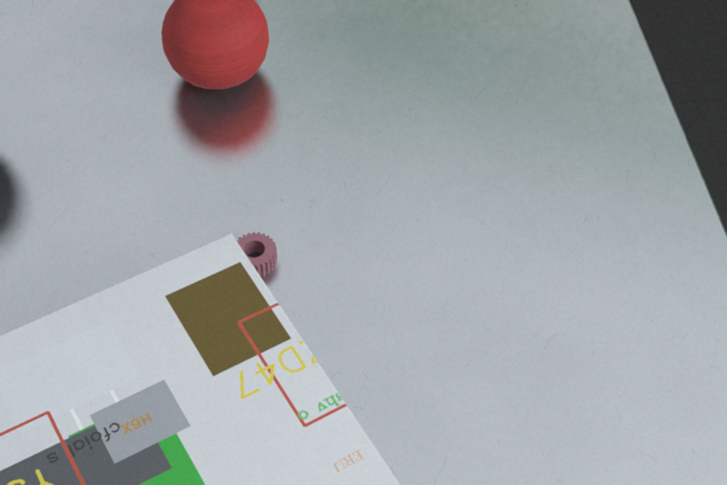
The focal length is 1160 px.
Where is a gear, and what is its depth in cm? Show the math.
Location: (260, 247)
Edge pixels: (249, 232), (273, 267)
Apparent size = √((273 - 249)² + (267 - 232)²) = 42 px
Physical size ≈ 2.4 cm
Distance from the camera = focal length × physical size / apparent size = 1160 × 2.4 / 42 = 66.3 cm
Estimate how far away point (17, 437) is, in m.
0.507
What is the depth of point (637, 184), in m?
0.677
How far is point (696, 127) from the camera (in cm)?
164.7
